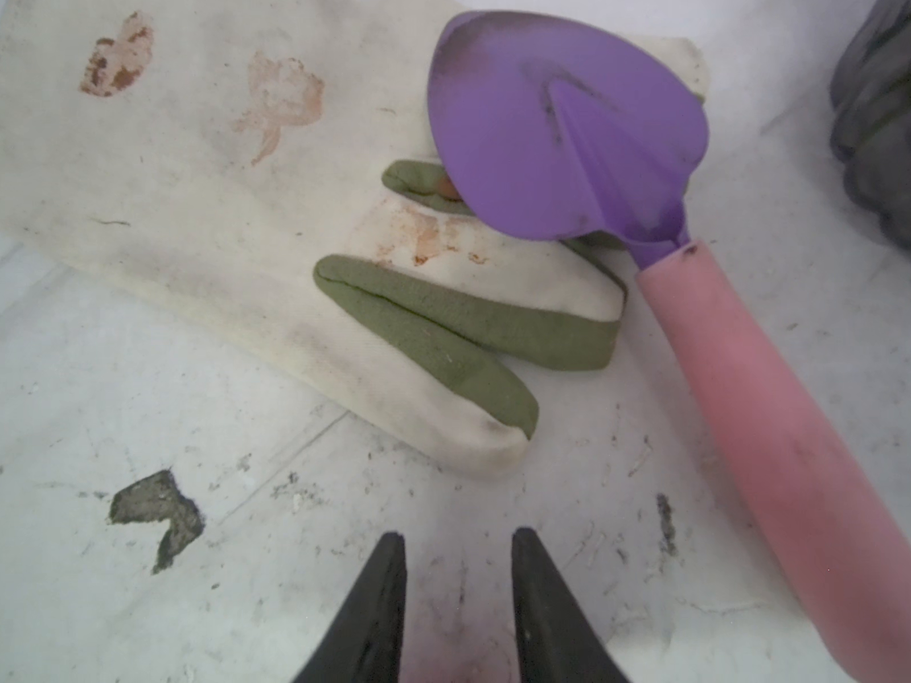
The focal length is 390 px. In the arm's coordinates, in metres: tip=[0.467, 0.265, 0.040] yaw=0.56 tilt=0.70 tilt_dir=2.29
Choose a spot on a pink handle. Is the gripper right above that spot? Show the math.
Pink handle: at (891, 632)
Spot straight below the gripper: (459, 528)
Error right in the picture ≈ 0.093 m
Error up in the picture ≈ -0.012 m
Picture right, in the arm's axes = (cos(yaw), sin(yaw)) = (cos(0.56), sin(0.56)) = (0.847, 0.531)
Picture up, in the arm's axes = (-sin(yaw), cos(yaw)) = (-0.531, 0.847)
Move = error right * picture right + error up * picture up = 0.093 * (0.847, 0.531) + (-0.012) * (-0.531, 0.847) = (0.085, 0.039) m
New position = tip + move = (0.467, 0.265) + (0.085, 0.039) = (0.552, 0.304) m
Length of the move = sqrt(0.085^2 + 0.039^2) = 0.094 m
Lined up (within 0.02 m)? 0.094 >= 0.02, so no
